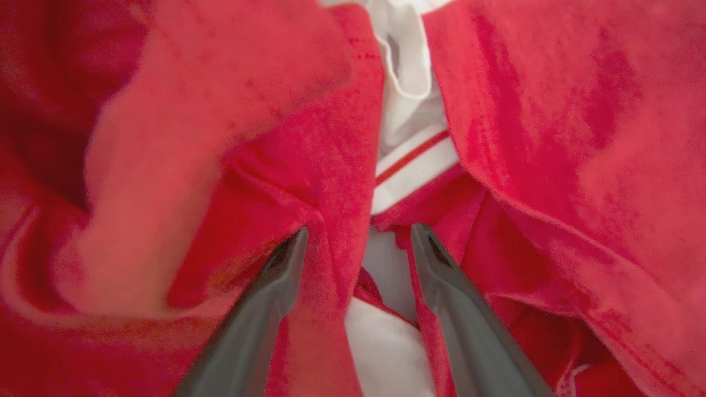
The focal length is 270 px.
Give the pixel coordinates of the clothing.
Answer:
(309, 165)

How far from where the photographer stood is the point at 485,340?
6.3cm

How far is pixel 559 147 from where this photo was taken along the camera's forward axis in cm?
8.1

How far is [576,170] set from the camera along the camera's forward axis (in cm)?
7.9

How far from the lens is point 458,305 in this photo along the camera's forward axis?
7.2 centimetres

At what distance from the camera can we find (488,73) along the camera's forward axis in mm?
93

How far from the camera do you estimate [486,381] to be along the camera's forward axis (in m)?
0.058

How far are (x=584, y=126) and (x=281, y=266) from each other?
10.3cm

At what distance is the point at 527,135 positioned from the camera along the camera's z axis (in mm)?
86

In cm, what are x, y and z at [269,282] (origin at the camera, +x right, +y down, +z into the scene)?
(-2.4, 2.0, 7.6)

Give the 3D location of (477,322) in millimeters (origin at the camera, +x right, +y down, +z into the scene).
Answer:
(31, 28, 67)

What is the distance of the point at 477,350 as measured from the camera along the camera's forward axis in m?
0.063

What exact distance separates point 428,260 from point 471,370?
0.107 feet

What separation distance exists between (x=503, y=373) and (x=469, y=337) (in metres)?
0.011
